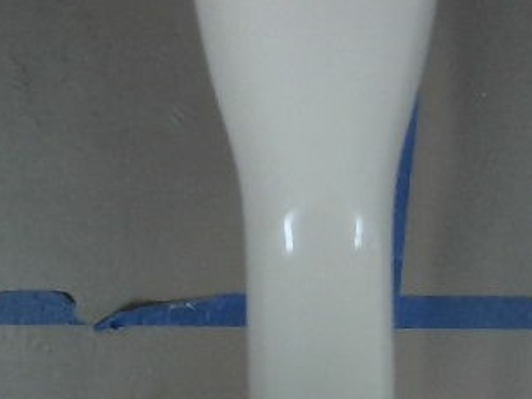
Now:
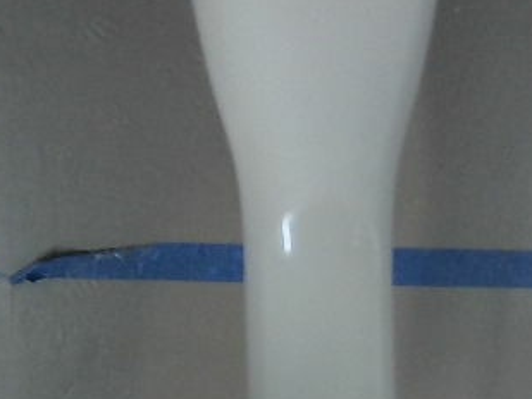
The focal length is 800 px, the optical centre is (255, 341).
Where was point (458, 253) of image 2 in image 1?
[486, 300]
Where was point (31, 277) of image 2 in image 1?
[113, 325]
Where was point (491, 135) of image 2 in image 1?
[513, 198]
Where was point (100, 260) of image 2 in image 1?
[174, 309]
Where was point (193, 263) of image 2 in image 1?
hidden
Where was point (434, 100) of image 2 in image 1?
[464, 170]
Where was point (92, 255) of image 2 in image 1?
[166, 305]
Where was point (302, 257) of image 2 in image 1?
moved
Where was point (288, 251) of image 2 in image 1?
moved
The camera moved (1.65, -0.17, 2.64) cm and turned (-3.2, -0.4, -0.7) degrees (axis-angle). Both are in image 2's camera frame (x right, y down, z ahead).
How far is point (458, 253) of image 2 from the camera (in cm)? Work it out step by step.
Match in image 1: (486, 300)
Lens distortion: small
Without the rotation = (486, 300) rotated by (3.2, 0.4, 0.7) degrees = (494, 258)
Disparity in x = 494 - 458 = 36 px
Pixels from centre = 494 - 255 = 239 px
Depth = (focal length * move right - pixels from centre * move ahead) / disparity = (800 * 1.65 - 239 * 2.64) / 36 = (1320 - 630.96) / 36 = 689.04 / 36 = 19.1 cm
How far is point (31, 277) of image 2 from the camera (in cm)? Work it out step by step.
Match in image 1: (113, 325)
Lens distortion: small
Without the rotation = (113, 325) rotated by (3.2, 0.4, 0.7) degrees = (119, 279)
Disparity in x = 119 - 31 = 88 px
Pixels from centre = 119 - 255 = -136 px
Depth = (focal length * move right - pixels from centre * move ahead) / disparity = (800 * 1.65 - (-136) * 2.64) / 88 = (1320 - (-359.04)) / 88 = 1679.04 / 88 = 19.1 cm
